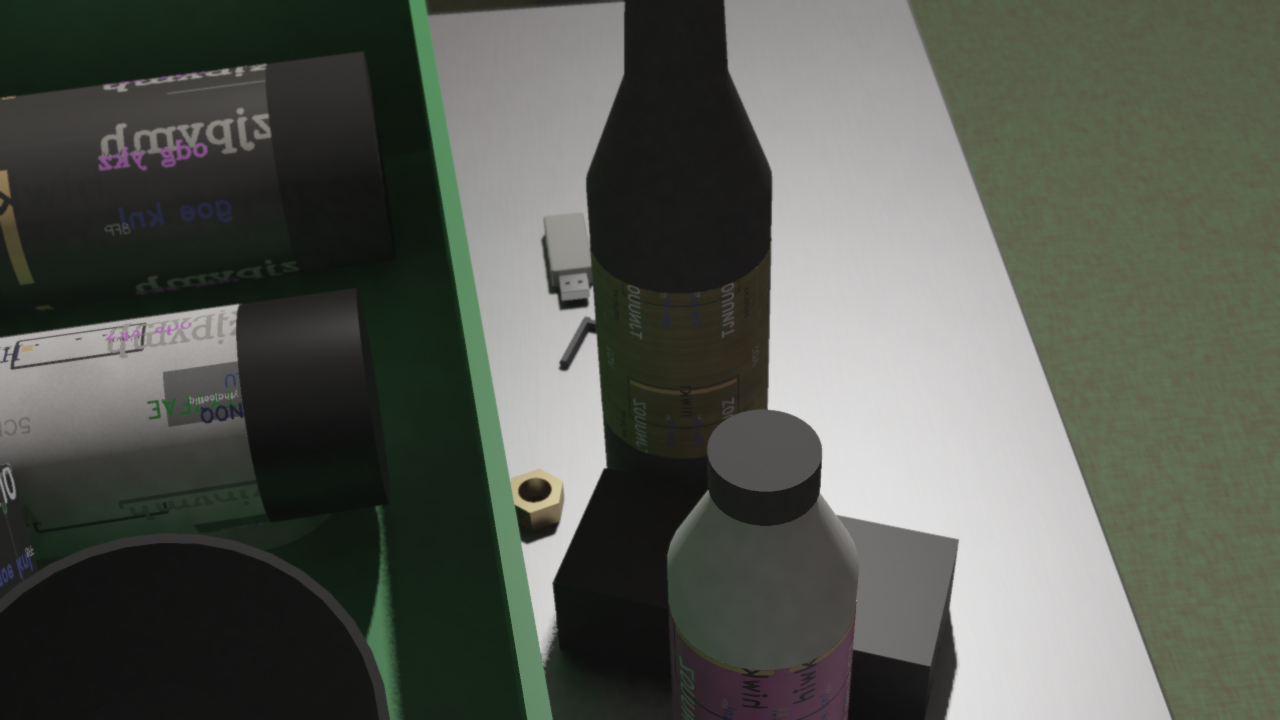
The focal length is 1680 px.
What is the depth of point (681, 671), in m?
0.48
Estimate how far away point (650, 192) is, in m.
0.51
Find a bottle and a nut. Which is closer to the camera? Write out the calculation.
Bottle: at (762, 582), depth ≈ 44.2 cm
Nut: at (538, 488), depth ≈ 62.3 cm
Comparison: 44.2 < 62.3
Closer: bottle
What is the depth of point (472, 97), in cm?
82.5
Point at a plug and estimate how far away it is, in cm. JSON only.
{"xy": [569, 254], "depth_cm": 71.6}
